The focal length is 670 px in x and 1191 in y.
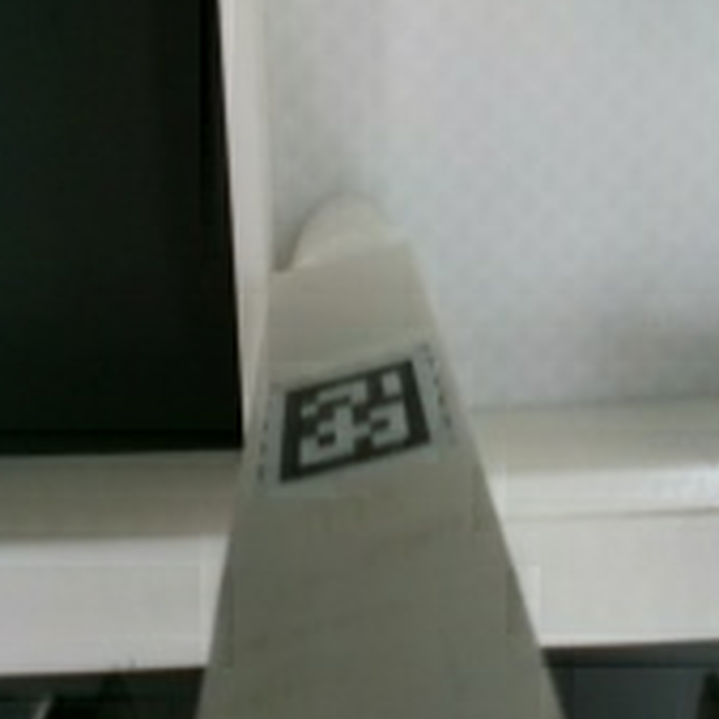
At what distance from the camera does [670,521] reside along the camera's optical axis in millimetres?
167

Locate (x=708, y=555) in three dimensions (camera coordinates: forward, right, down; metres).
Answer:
(0.169, 0.089, 0.028)

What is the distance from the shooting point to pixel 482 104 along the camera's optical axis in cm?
17.4

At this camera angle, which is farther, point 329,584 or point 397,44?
point 397,44

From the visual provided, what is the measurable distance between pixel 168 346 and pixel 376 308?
0.261 feet

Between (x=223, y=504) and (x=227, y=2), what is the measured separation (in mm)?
71

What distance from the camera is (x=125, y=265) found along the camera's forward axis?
18.1 centimetres

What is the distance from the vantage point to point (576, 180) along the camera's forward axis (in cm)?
17.8

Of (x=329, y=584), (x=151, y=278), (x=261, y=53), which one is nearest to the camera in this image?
(x=329, y=584)

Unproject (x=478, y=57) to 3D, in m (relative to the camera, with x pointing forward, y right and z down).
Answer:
(0.172, 0.030, -0.043)

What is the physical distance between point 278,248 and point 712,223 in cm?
11.7

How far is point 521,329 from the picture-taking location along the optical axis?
7.28 inches

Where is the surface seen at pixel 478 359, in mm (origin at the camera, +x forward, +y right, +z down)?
(186, 33, 0)

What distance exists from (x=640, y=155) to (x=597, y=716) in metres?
0.100

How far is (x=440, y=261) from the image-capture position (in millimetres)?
181

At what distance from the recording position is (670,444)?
0.172 metres

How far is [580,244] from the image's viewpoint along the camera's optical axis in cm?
18.1

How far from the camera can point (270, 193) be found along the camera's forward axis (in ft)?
0.554

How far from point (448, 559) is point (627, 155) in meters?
0.128

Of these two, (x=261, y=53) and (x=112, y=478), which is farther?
(x=112, y=478)

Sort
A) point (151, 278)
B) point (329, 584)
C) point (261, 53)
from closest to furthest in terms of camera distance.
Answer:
point (329, 584) → point (261, 53) → point (151, 278)

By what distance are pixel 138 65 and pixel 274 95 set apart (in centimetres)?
3.4
